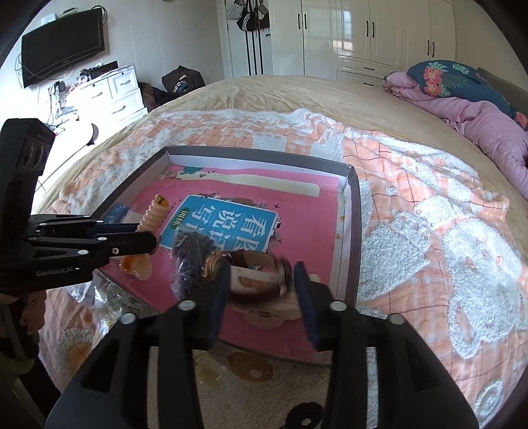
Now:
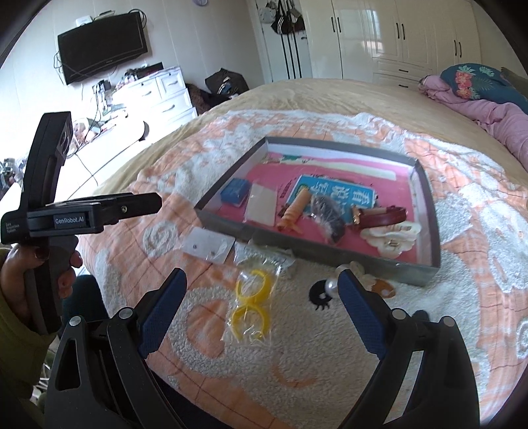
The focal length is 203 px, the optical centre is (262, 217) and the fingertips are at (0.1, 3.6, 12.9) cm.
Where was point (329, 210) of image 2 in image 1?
[185, 256]
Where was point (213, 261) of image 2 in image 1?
[83, 302]
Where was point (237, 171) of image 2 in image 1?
[125, 192]
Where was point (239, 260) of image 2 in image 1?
[97, 306]
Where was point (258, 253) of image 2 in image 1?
[107, 304]
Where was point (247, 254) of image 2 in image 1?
[101, 302]
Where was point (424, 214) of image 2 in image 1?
[348, 252]
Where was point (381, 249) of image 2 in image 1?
[249, 317]
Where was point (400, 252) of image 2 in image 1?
[280, 323]
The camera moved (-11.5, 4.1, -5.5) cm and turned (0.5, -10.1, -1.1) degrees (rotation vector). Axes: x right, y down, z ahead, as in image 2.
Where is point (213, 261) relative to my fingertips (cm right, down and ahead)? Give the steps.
Same point in image 1: (83, 302)
Lens distortion: too large to triangulate
Estimated depth ≈ 23.1 cm
Right of the camera ≈ -5.8 cm
Down from the camera ≈ 5.2 cm
Offset = (right, down, depth) - fingertips = (-5.8, 5.2, 23.1) - (0.1, 3.6, 12.9) = (-5.9, 1.6, 10.2) cm
Would the fingertips close on that exact spot? no
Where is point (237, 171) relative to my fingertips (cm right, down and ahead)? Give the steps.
Same point in image 1: (125, 192)
Lens distortion: too large to triangulate
Estimated depth ≈ 33.3 cm
Right of the camera ≈ -4.2 cm
Down from the camera ≈ -7.7 cm
Offset = (right, down, depth) - fingertips = (-4.2, -7.7, 33.3) - (0.1, 3.6, 12.9) = (-4.3, -11.3, 20.4) cm
Would the fingertips close on that exact spot? no
